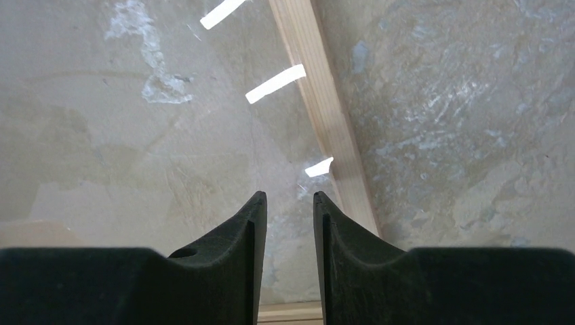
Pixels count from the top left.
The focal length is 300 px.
Compute the depth of point <196, 170> in camera coordinates. (Unit: centimeters)
19.9

what's the real distance point <406, 95> to point <435, 93>
(Unit: centimeters)
1.4

Estimate depth: point <34, 237>. (Unit: centimeters)
26.8

